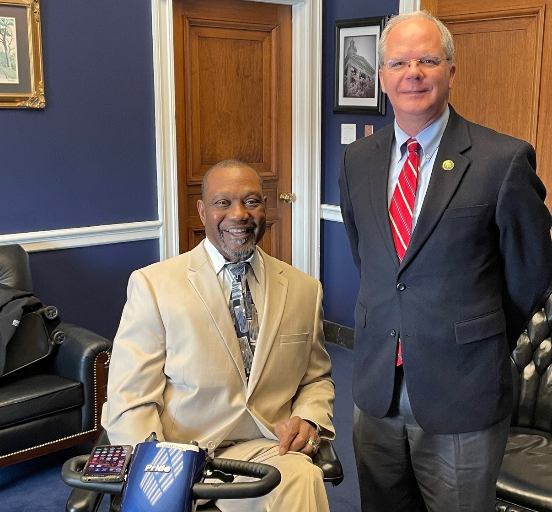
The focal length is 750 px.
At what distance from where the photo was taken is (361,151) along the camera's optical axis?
6.22ft

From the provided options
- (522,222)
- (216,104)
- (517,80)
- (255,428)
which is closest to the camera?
(522,222)

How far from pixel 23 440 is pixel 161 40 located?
2.13 m

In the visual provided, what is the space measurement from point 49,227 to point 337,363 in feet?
5.83

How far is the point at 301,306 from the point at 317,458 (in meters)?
0.42

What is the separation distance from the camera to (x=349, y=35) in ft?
14.3

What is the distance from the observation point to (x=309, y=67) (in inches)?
177

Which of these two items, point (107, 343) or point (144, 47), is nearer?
point (107, 343)

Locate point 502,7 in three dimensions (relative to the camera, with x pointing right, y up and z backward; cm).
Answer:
(111, 122, -364)

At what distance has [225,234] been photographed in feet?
6.63

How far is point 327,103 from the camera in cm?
461

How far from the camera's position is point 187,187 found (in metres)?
4.29

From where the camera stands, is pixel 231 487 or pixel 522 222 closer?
pixel 231 487

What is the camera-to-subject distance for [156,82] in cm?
395

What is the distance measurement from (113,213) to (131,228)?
0.12 m

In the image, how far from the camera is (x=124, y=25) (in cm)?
381

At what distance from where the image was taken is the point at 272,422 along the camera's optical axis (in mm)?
2019

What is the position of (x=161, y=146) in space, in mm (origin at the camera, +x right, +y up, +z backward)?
(-611, 581, -4014)

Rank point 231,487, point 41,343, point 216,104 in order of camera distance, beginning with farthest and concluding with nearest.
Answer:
point 216,104, point 41,343, point 231,487

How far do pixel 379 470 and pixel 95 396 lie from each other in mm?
1550

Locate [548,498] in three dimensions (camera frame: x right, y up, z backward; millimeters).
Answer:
(757, -673, -2073)

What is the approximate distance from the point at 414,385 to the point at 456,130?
0.59 m

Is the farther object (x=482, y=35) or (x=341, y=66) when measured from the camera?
(x=341, y=66)
